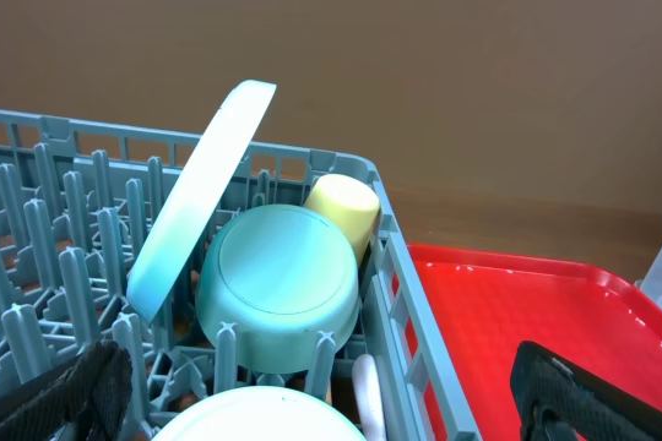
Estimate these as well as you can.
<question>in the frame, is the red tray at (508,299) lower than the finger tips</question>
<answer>No.</answer>
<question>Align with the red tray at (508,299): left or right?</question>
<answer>Right.</answer>
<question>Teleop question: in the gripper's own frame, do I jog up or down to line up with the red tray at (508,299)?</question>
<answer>Down.</answer>
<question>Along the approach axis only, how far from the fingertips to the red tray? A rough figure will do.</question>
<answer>Approximately 263mm.</answer>
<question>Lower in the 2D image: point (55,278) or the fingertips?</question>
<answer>The fingertips.</answer>
